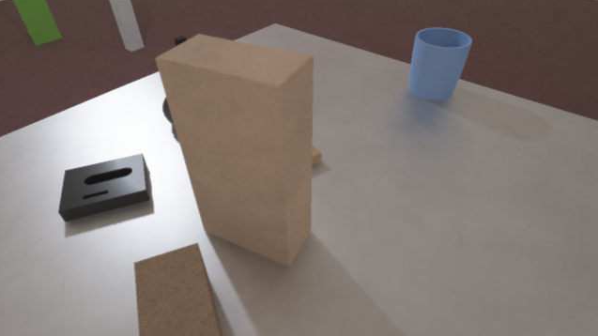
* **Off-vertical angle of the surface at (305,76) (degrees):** 0
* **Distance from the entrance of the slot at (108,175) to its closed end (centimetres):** 1.1
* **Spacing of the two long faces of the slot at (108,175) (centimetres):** 1.6
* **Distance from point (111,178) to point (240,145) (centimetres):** 22.7
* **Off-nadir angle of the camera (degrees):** 49
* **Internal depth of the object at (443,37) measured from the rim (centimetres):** 7.5
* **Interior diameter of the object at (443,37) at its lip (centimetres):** 6.7
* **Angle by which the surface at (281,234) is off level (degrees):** 90
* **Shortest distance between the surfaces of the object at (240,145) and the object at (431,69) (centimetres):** 29.0
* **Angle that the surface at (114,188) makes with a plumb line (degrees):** 90
